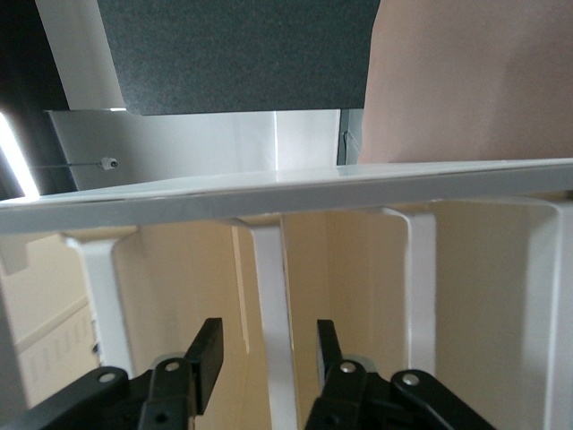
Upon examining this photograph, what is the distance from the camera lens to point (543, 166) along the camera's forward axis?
0.462 feet

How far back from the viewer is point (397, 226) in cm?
16.4

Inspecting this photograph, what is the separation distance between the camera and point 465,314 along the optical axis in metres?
0.222

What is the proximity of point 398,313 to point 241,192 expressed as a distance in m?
0.100

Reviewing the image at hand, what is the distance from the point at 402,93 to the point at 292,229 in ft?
0.709

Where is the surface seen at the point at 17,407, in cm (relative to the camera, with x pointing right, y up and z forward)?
(-12.7, -8.8, 16.2)

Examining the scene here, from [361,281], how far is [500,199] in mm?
112

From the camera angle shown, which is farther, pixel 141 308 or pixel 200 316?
pixel 200 316

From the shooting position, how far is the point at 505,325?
0.200 meters

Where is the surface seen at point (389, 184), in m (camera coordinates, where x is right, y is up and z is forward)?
(0.041, 0.014, 0.141)

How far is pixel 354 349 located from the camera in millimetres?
288

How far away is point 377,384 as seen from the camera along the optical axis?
114 millimetres

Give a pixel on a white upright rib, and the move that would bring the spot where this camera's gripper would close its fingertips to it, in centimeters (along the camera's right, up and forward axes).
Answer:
(270, 305), offset (0.2, 2.5, -1.6)

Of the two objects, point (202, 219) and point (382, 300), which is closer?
point (202, 219)

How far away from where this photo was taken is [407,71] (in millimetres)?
389

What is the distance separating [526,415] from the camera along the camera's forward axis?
18.9 centimetres

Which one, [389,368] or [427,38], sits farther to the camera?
[427,38]

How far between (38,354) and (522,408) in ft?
0.854
